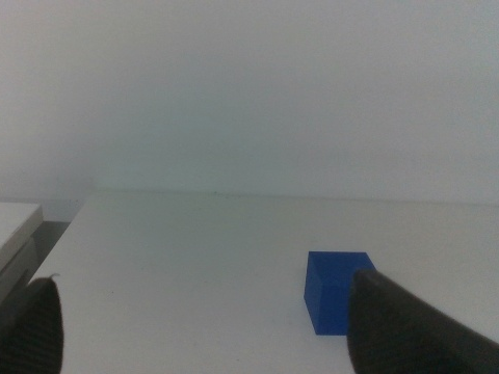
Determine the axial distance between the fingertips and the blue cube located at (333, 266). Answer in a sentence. For the fingertips to be even with the blue cube located at (333, 266), the arm must advance 9.9 in.
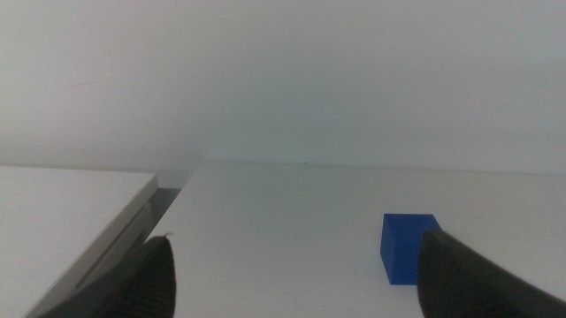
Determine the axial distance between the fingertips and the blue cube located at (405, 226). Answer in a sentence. For the fingertips to be even with the blue cube located at (405, 226), the arm must advance 9.9 in.
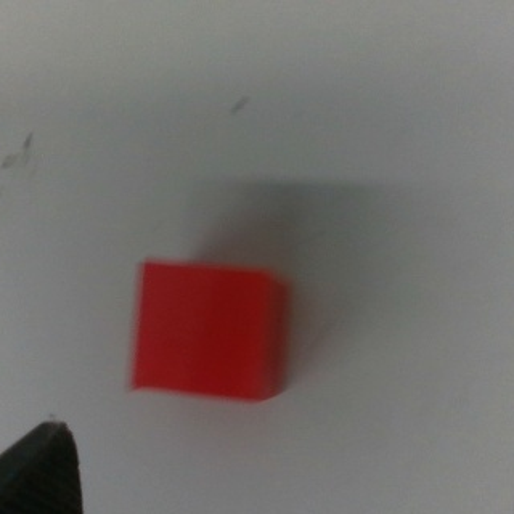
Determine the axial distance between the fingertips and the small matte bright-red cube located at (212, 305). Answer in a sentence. For the fingertips to be even with the small matte bright-red cube located at (212, 305), the arm must advance 5.4 in.
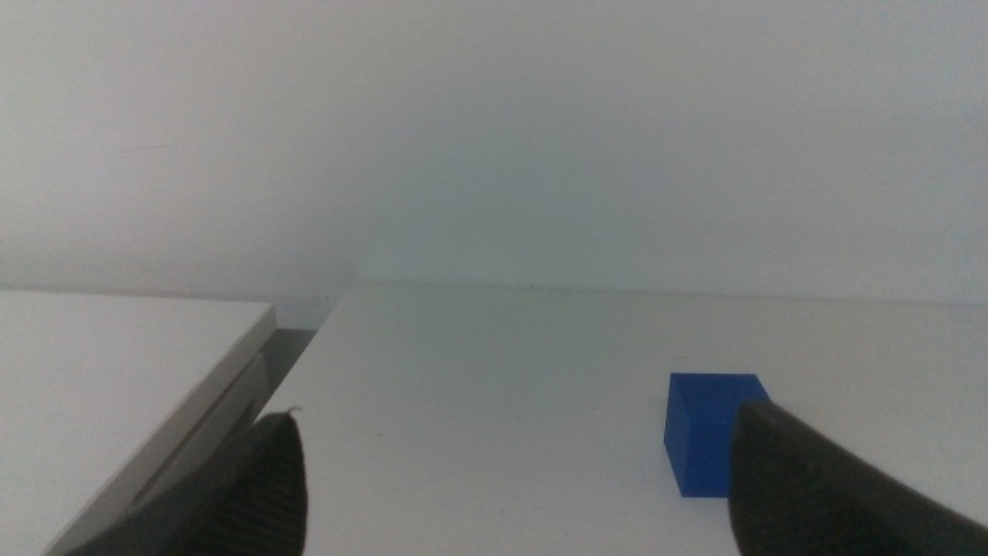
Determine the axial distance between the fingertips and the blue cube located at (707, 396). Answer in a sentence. For the fingertips to be even with the blue cube located at (707, 396), the arm must advance 9.9 in.
